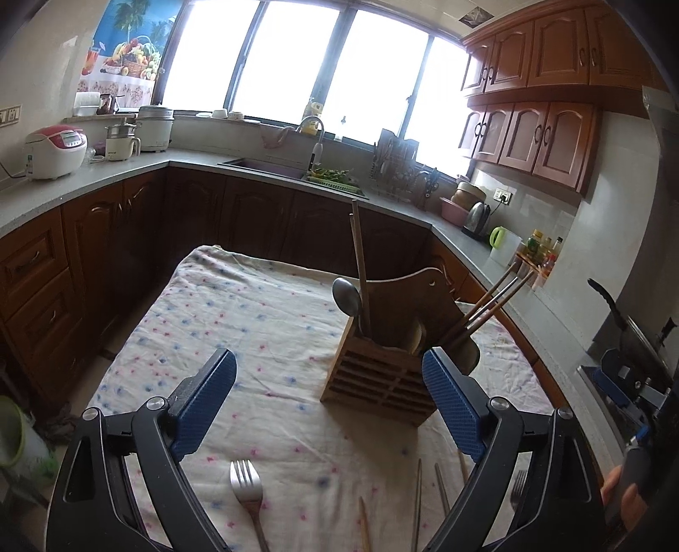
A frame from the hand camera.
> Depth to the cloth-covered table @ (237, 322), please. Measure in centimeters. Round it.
38 cm.
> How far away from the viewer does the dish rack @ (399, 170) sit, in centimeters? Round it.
148 cm.
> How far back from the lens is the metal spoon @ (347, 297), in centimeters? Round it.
22 cm.
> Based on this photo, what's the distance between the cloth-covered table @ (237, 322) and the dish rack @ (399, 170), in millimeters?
1445 mm.
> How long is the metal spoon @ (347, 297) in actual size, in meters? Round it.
0.04 m.
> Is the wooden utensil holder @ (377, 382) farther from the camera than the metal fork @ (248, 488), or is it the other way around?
The wooden utensil holder.
